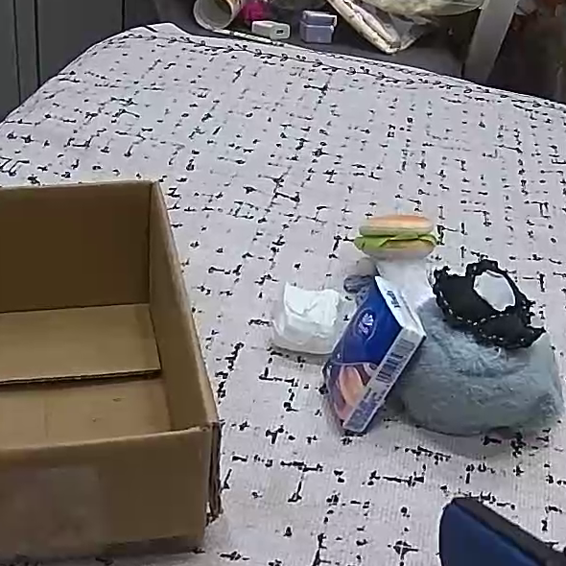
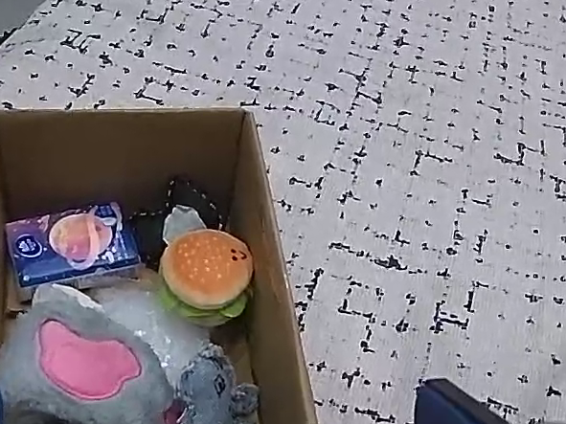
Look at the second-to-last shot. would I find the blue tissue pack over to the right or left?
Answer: right
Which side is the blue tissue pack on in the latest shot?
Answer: left
